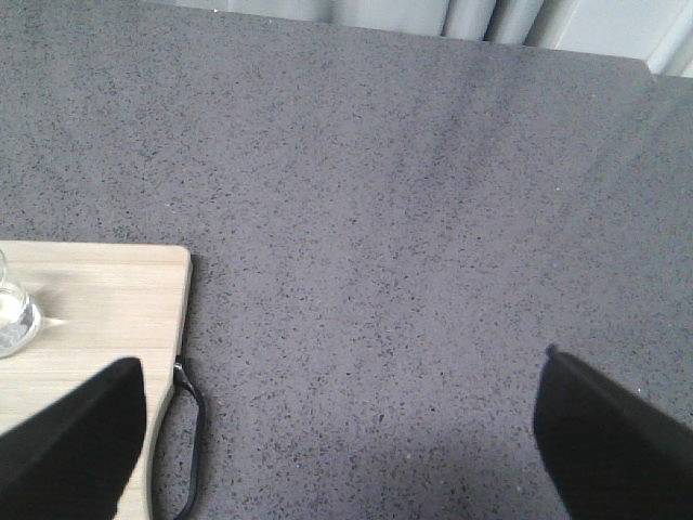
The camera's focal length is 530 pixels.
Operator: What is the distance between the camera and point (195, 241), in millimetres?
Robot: ~400 mm.
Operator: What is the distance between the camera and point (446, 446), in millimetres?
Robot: ~336 mm.
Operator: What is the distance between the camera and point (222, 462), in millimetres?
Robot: ~314 mm.
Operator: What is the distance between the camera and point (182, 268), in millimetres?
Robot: ~363 mm.
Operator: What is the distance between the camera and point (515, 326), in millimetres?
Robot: ~393 mm.
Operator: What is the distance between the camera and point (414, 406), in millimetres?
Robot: ~348 mm.
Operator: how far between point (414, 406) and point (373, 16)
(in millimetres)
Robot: ~433 mm.
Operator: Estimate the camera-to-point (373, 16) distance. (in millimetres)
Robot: ~589 mm.
